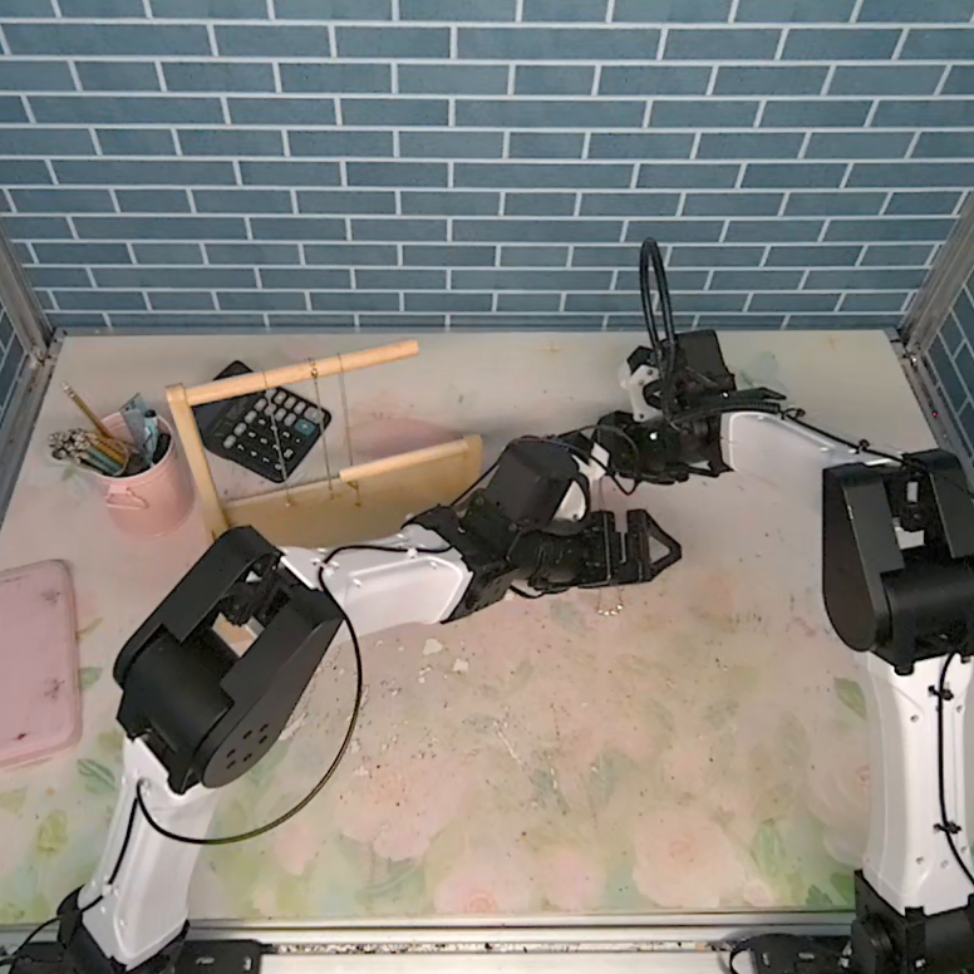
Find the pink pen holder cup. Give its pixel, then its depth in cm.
(157, 500), 98.1 cm
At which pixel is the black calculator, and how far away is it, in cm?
(269, 434), 109.6 cm
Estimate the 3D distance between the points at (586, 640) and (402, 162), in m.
0.572
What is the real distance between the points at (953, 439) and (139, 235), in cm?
106.5
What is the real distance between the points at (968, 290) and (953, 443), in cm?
19.6
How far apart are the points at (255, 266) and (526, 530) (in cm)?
60.8
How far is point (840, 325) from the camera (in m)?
1.278
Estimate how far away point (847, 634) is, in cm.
63.9
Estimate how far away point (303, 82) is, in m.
0.988
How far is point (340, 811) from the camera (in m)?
0.849
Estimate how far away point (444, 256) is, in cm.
117.1
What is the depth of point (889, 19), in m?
0.942
